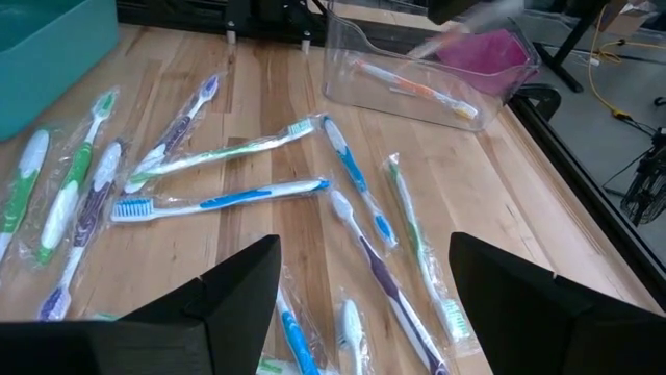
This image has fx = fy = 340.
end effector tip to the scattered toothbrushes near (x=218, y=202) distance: 0.22 m.
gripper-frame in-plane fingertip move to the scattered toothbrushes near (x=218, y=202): Left 0.12 m and down 0.06 m.
